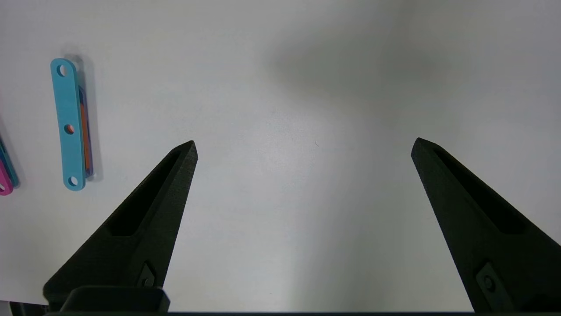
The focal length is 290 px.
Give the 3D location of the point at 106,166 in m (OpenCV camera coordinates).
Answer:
(-0.168, 0.005, 0.271)

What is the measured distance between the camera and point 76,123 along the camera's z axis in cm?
24.8

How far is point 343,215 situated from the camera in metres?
0.258

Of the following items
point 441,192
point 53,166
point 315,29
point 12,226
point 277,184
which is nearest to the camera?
point 441,192

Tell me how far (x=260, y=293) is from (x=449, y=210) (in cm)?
24.1

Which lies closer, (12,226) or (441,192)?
(441,192)

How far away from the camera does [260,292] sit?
291 millimetres

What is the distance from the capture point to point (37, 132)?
10.55 inches

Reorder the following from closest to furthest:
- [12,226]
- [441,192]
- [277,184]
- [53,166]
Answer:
[441,192], [277,184], [53,166], [12,226]

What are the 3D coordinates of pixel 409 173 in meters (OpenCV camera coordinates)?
(0.107, 0.010, 0.241)

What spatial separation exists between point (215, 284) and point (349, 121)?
0.210m

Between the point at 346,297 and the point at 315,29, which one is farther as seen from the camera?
the point at 346,297

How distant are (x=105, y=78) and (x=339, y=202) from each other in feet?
0.760

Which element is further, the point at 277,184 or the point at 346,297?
the point at 346,297

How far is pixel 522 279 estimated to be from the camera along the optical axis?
0.221ft

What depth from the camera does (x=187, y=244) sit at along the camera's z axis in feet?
0.932

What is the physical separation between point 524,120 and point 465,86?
5.5 centimetres

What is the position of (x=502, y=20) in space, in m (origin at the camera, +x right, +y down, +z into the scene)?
(0.158, -0.101, 0.204)

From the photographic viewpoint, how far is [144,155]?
0.262 meters

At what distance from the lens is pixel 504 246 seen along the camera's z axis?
0.240 feet

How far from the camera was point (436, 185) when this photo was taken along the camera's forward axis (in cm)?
10.6

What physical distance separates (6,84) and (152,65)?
0.465ft

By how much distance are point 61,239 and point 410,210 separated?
354 millimetres
